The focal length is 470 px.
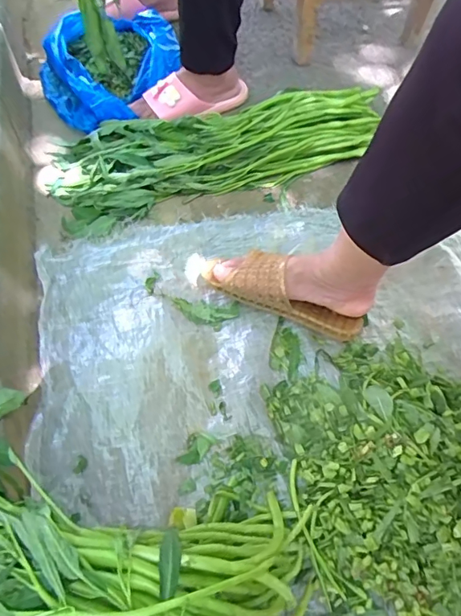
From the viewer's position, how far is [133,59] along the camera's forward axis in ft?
3.200

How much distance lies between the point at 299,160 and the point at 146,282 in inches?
13.71

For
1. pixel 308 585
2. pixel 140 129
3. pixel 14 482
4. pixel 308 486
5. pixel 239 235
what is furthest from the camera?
pixel 140 129

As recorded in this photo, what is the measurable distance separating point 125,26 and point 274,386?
33.30 inches

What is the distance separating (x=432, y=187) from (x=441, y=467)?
0.312 metres

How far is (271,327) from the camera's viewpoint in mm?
647

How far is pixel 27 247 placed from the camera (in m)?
0.721

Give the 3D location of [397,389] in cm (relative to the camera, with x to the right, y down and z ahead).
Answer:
(21.0, 10.3, 59.5)

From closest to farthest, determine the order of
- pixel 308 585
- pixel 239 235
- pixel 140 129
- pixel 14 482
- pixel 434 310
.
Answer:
1. pixel 14 482
2. pixel 308 585
3. pixel 434 310
4. pixel 239 235
5. pixel 140 129

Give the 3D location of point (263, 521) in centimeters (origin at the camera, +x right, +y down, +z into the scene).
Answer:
(3.6, 23.3, 51.6)

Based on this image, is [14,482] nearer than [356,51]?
Yes

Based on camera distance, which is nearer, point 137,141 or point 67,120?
point 137,141

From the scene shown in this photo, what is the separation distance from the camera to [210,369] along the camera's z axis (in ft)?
2.034

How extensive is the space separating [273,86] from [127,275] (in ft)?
1.773

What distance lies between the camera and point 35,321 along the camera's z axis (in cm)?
66.1

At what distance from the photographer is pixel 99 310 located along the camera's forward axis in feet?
2.161

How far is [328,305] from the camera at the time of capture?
635 millimetres

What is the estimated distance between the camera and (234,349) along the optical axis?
0.624 m

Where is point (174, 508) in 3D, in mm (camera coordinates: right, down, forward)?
(-62, 223, 526)

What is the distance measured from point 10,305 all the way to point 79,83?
1.532 feet

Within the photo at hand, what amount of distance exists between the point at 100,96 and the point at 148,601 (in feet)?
2.543

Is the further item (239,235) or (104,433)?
(239,235)

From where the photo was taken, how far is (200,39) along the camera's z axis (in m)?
0.783
